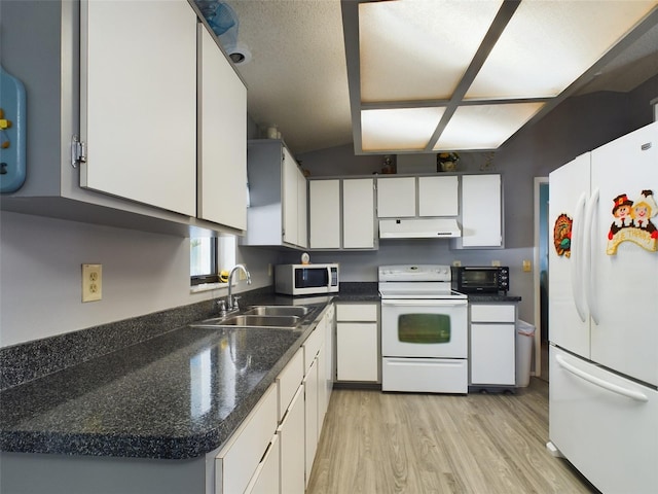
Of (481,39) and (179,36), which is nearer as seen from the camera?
(179,36)

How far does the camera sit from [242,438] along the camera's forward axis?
76cm

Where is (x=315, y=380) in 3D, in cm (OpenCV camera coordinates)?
(-8, 76, 188)

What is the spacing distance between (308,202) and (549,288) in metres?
2.22

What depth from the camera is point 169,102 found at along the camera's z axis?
37.8 inches

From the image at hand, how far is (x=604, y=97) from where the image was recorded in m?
3.43

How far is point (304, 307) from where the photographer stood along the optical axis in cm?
229

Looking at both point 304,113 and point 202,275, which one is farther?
point 304,113

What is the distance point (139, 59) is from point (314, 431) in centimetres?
184

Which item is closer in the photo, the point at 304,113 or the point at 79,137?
the point at 79,137

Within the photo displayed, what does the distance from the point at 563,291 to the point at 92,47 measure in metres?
2.27

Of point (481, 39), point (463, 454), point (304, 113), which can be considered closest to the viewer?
point (481, 39)

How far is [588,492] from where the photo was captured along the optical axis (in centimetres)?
171

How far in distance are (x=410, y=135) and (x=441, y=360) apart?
1.93 meters

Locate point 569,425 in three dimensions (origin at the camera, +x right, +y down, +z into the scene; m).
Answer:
(1.34, 1.00, 1.85)

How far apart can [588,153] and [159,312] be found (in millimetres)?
2212

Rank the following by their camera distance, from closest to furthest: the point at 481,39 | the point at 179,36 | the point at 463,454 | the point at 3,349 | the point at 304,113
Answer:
the point at 3,349
the point at 179,36
the point at 481,39
the point at 463,454
the point at 304,113

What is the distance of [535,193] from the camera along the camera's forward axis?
3.47 metres

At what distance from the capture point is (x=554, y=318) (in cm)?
198

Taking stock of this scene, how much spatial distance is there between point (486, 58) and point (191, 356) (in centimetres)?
168

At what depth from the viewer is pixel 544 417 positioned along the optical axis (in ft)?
8.22

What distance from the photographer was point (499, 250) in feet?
11.4

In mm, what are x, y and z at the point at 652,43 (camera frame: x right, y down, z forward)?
(2423, -1521, 2477)
